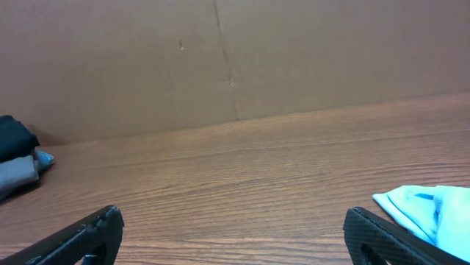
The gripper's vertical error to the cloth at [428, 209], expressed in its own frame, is 12 cm down.
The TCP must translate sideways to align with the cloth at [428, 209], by 22 cm to the right.
